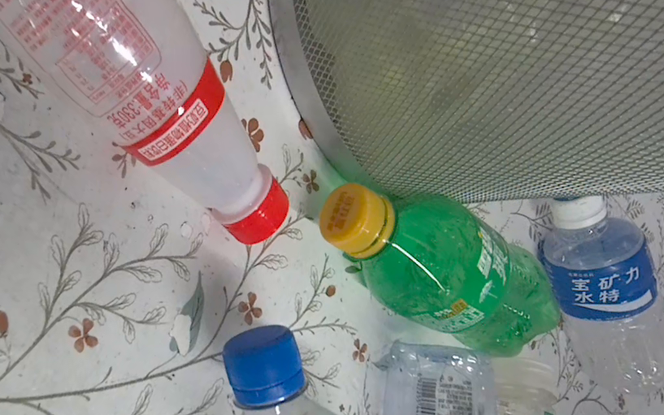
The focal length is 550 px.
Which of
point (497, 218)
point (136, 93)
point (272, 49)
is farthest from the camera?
point (497, 218)

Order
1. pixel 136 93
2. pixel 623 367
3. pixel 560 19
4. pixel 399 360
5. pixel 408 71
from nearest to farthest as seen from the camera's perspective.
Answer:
pixel 136 93 < pixel 560 19 < pixel 408 71 < pixel 399 360 < pixel 623 367

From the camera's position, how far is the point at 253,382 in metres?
0.204

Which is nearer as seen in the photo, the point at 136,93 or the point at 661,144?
the point at 136,93

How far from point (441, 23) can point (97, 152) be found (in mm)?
141

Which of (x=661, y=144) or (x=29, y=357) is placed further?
(x=661, y=144)

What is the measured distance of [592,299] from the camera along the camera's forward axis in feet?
1.497

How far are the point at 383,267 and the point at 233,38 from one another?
0.127m

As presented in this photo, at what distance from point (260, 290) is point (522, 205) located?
0.825 feet

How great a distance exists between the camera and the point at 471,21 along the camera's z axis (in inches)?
8.91

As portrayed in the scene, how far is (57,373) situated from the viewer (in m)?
0.180

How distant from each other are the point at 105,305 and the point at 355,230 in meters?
0.117

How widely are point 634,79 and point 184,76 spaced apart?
0.478 ft

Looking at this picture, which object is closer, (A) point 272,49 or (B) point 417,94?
(B) point 417,94

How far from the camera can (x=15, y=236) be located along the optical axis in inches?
6.82

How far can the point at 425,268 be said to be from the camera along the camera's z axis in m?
0.282

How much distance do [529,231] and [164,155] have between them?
12.93 inches

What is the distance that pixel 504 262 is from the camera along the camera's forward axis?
30.7 centimetres

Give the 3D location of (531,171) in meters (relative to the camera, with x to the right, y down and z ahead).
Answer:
(0.080, -0.013, 0.267)

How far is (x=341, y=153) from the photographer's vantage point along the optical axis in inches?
11.70

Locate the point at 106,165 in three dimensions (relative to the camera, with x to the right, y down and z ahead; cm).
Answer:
(-9.0, -1.6, 20.4)

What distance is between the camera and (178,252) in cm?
22.5

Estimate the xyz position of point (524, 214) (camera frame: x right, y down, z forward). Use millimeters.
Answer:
(130, 7, 447)
